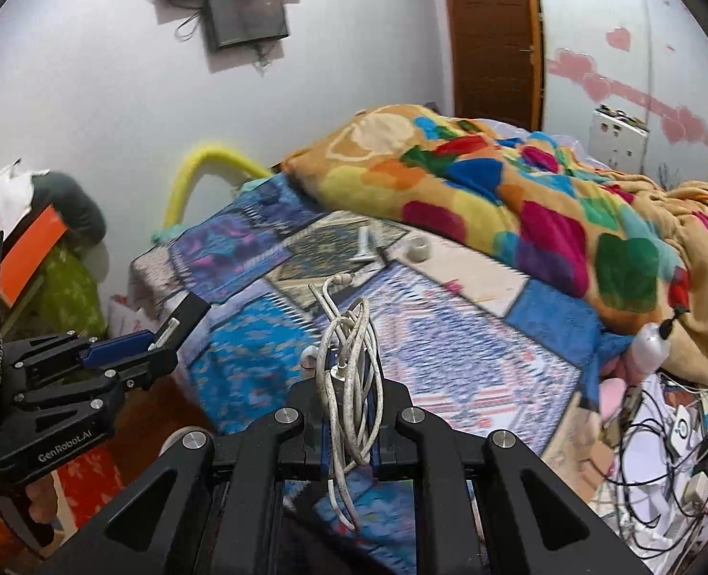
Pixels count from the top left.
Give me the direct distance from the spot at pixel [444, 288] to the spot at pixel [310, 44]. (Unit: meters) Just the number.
1.546
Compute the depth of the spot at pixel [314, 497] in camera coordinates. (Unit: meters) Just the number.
0.296
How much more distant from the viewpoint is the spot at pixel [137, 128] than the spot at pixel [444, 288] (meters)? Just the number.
0.379
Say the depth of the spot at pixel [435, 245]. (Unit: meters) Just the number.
0.473
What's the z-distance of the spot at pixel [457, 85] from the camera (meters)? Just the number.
2.167
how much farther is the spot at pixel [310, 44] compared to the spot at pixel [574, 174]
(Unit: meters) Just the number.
0.484
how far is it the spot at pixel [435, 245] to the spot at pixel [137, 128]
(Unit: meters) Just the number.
1.156
